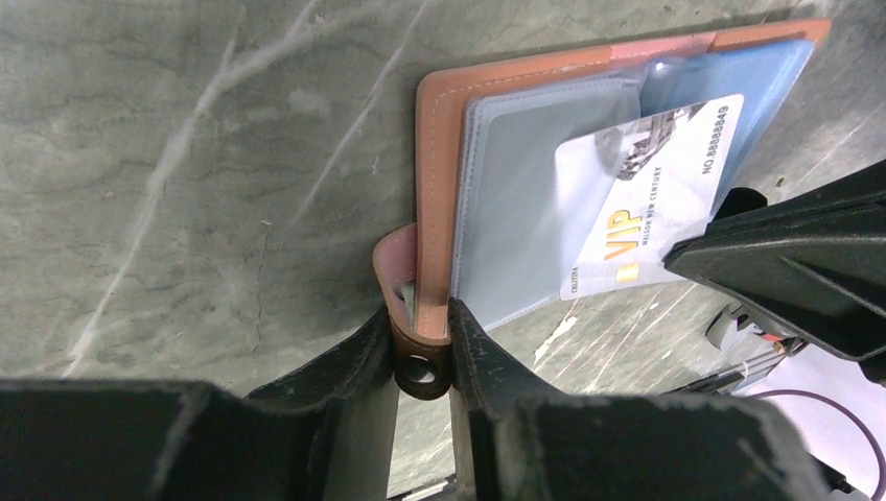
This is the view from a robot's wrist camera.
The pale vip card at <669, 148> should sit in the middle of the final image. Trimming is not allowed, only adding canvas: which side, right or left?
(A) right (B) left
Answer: (A)
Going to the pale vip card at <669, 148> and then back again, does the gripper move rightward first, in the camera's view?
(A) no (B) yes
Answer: (B)
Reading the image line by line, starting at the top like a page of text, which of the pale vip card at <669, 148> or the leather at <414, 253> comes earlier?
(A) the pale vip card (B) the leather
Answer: (A)
